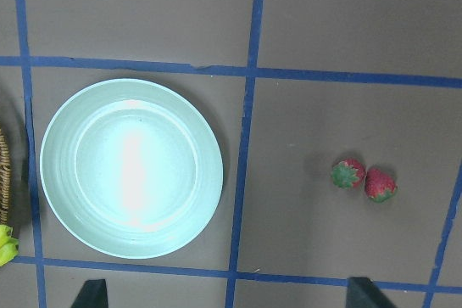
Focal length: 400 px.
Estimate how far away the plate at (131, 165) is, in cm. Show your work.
Real size ~ 19.5 cm
Edges: (40, 168), (222, 168)
Apparent size = 222 - 40 = 182 px
Depth = focal length * real size / apparent size = 400 * 19.5 / 182 = 42.9 cm
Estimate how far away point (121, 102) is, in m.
0.413
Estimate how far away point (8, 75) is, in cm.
42.2
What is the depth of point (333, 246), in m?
0.463
